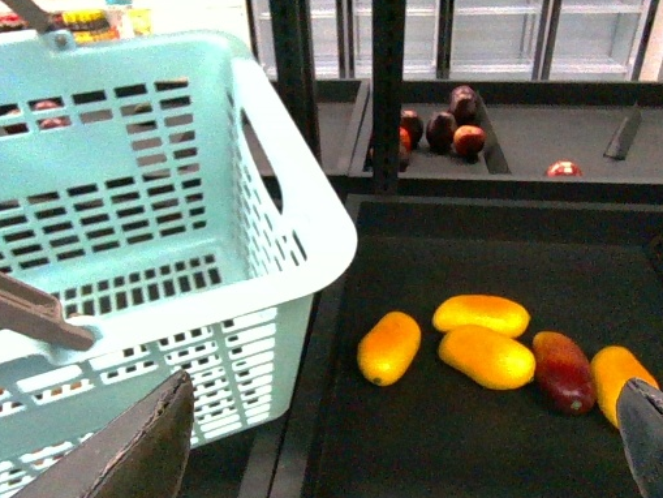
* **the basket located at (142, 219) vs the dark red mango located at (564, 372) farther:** the dark red mango
